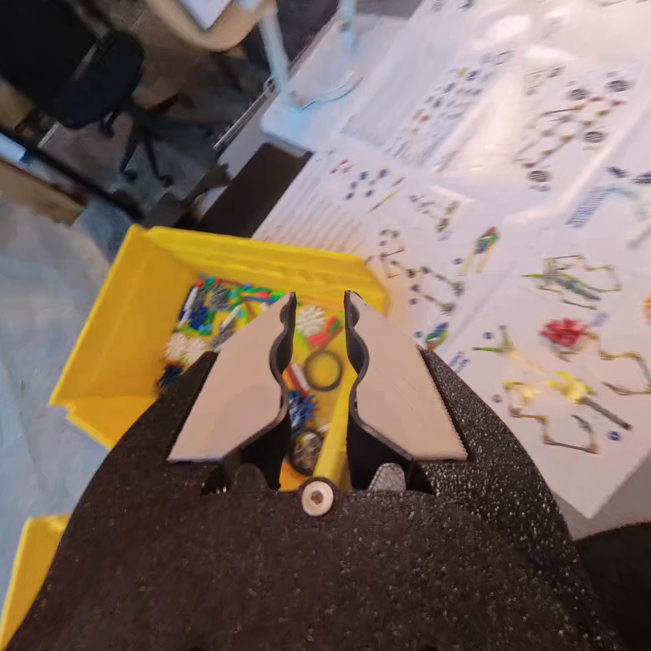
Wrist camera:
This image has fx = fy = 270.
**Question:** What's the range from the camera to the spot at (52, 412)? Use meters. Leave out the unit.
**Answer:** 1.482

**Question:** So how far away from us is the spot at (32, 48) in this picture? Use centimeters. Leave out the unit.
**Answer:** 126.8

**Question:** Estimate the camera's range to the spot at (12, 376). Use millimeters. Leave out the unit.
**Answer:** 1706

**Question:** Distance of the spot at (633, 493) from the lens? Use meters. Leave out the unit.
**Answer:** 0.193

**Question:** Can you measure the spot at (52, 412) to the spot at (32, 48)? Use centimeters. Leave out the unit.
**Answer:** 177.5

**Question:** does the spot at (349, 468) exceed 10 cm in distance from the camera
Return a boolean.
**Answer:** True

